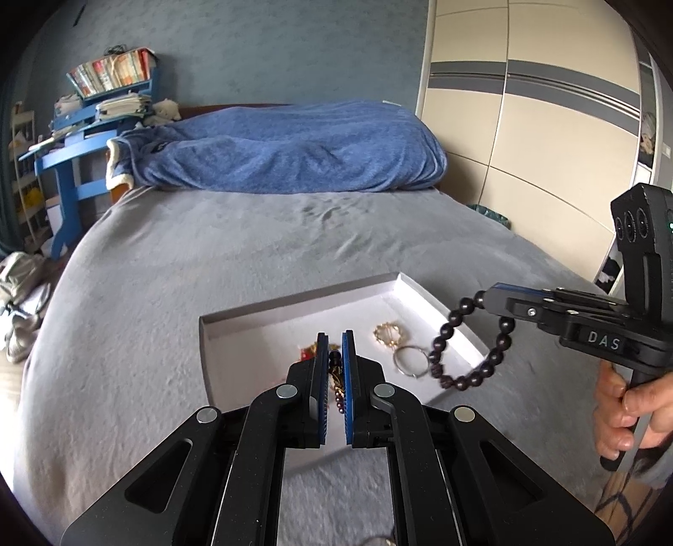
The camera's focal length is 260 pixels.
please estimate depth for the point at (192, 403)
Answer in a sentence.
It's roughly 206 millimetres from the lens.
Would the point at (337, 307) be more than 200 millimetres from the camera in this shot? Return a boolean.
true
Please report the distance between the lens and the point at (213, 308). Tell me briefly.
Somewhere near 327 millimetres.
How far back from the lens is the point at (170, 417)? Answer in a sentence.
The camera is 186 millimetres from the point at (170, 417).
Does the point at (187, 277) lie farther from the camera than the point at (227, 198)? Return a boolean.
false
